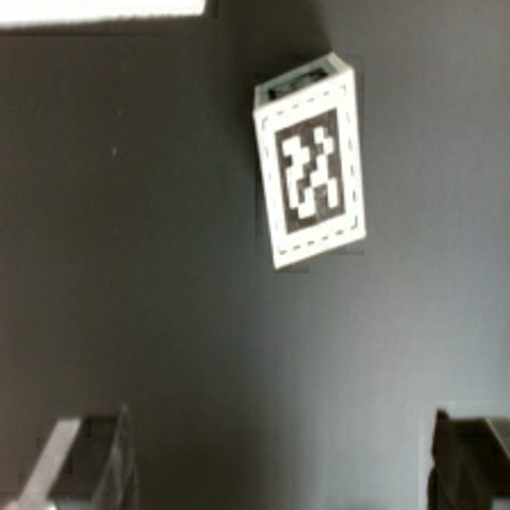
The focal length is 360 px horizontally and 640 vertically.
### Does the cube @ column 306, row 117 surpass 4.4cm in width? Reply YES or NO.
NO

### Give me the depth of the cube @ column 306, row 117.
Looks like 11.1cm.

